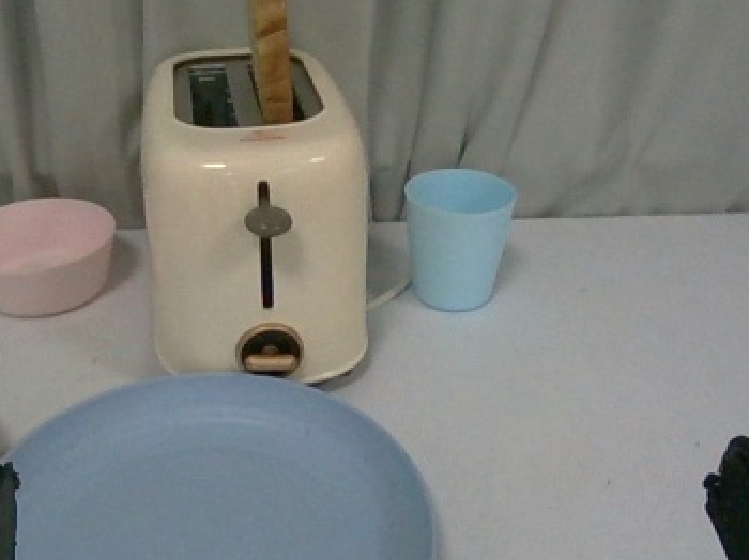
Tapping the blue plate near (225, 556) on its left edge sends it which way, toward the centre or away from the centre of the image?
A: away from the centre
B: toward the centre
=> B
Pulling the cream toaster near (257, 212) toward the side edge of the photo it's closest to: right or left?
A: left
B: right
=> A
